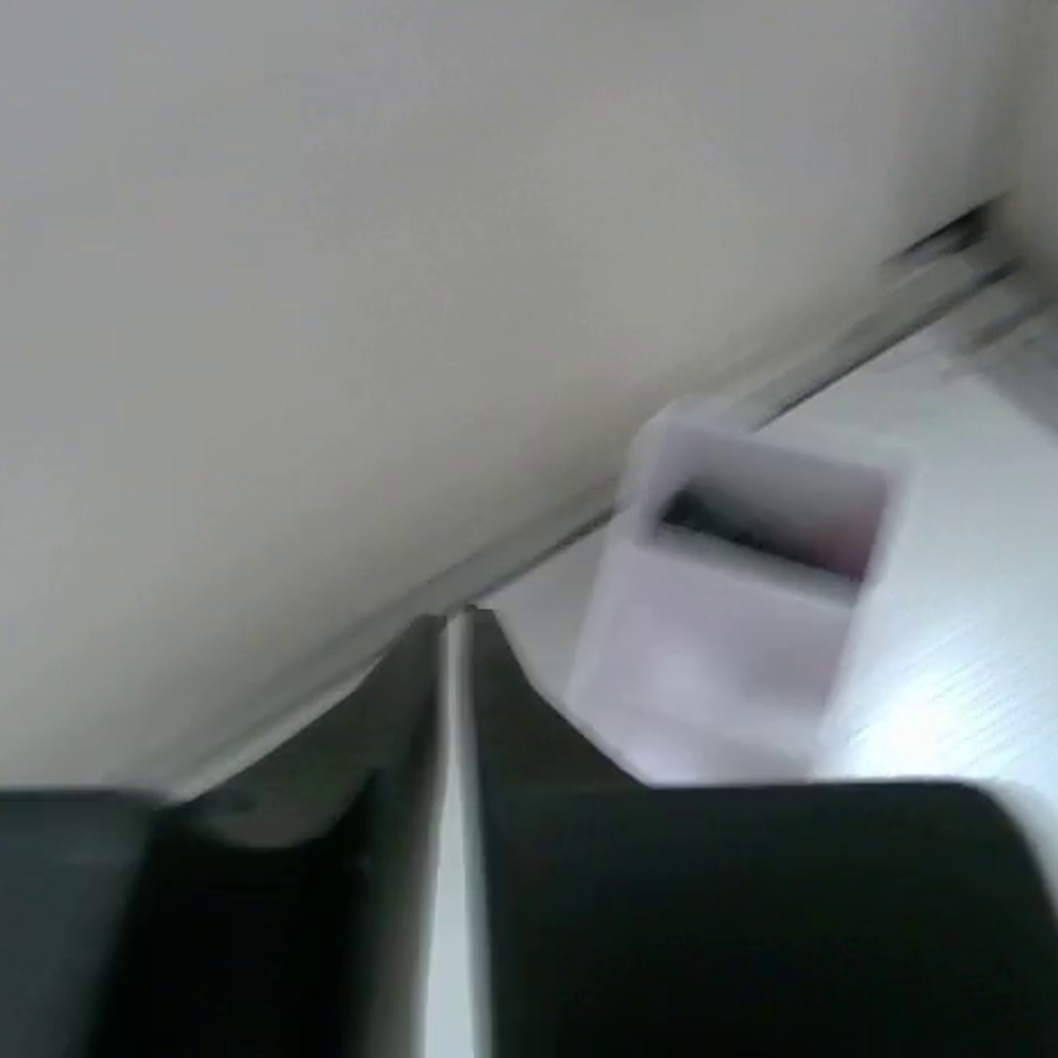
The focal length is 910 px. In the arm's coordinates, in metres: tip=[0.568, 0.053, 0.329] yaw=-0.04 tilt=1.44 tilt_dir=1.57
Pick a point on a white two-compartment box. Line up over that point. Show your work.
White two-compartment box: at (715, 640)
Spot straight below the gripper: (690, 908)
Gap right in the picture ≈ 0.031 m
Gap up in the picture ≈ 0.086 m
Picture right, in the arm's axes = (cos(yaw), sin(yaw)) = (cos(-0.04), sin(-0.04)) = (0.999, -0.040)
Picture up, in the arm's axes = (-sin(yaw), cos(yaw)) = (0.040, 0.999)
Move = gap right · picture right + gap up · picture up = 0.031 · (0.999, -0.040) + 0.086 · (0.040, 0.999) = (0.034, 0.085) m
New position = tip + move = (0.568, 0.053) + (0.034, 0.085) = (0.602, 0.138) m
Distance to move = √(0.034² + 0.085²) = 0.092 m
Lined up before moving (within 0.02 m)? 0.092 ≥ 0.02, so no
